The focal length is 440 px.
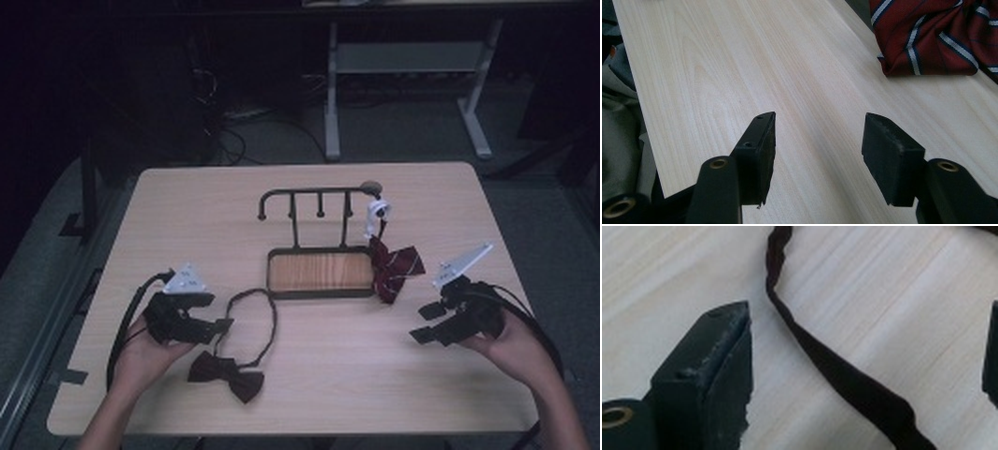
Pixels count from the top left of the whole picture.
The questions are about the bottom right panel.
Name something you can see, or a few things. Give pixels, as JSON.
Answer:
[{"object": "bow tie strap", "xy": [858, 397]}]

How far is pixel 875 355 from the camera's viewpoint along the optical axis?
6.08 inches

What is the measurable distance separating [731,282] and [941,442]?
9.5 cm

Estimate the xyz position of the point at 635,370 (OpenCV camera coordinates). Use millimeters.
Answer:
(-57, 11, 157)

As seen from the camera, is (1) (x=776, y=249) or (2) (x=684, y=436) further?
(1) (x=776, y=249)

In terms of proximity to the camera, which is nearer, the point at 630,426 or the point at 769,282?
the point at 630,426

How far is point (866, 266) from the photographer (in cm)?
16.7

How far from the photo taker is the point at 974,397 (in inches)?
5.79

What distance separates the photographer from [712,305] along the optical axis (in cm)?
16.4

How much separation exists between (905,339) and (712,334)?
8.9 centimetres

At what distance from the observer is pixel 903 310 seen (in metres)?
0.159

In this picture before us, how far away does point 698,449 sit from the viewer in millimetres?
73

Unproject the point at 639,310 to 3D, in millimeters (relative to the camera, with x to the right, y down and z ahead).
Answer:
(-59, -10, 165)

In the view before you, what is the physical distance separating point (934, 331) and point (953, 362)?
0.013 m

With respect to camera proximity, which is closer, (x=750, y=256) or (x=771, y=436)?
(x=771, y=436)

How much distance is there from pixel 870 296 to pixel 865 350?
0.022 meters

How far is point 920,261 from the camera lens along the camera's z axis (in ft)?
0.546

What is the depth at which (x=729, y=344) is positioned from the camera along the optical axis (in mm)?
85
